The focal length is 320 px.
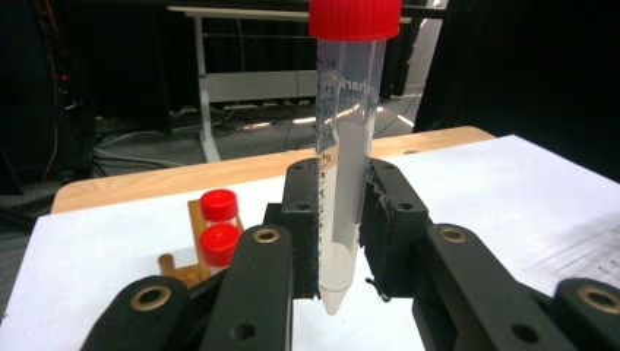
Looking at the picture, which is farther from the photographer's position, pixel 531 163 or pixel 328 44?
pixel 531 163

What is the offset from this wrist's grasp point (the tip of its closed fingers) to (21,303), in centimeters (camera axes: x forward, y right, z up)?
(14.1, -24.3, -9.5)

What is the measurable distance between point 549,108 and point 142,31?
1.59 metres

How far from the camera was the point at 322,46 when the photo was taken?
0.07 meters

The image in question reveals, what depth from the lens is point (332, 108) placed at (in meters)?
0.07

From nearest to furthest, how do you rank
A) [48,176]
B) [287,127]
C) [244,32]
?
[48,176]
[244,32]
[287,127]

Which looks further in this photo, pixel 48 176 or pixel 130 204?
pixel 48 176

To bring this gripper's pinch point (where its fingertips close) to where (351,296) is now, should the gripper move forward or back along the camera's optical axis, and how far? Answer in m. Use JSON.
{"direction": "forward", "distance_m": 0.177}

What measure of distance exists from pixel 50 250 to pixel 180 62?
73.68 inches

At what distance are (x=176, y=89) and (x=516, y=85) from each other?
5.986 feet

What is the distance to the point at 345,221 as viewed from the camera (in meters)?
0.09

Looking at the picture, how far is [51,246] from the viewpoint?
306 mm

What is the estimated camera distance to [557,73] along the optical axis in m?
1.01

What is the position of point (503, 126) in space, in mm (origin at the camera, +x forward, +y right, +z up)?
(1254, 769, 198)

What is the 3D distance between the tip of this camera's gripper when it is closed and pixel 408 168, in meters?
0.41

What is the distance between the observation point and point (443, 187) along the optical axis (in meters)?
0.46

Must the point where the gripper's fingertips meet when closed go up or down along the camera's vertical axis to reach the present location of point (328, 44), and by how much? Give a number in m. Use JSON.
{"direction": "up", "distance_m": 0.035}

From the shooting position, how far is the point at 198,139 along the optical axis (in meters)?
1.82

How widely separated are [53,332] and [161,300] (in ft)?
0.87

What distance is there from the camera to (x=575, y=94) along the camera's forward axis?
37.65 inches

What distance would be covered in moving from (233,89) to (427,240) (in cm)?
180.1

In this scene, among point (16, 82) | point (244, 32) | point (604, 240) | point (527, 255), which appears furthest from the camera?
point (244, 32)

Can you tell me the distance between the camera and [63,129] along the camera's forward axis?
3.905ft

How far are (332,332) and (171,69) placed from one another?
2.02 m

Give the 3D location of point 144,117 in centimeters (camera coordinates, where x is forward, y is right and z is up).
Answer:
(160.8, -84.5, 29.7)

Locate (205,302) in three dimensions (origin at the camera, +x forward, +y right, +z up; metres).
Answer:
(0.066, -0.022, -0.026)

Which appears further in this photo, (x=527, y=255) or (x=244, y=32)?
(x=244, y=32)
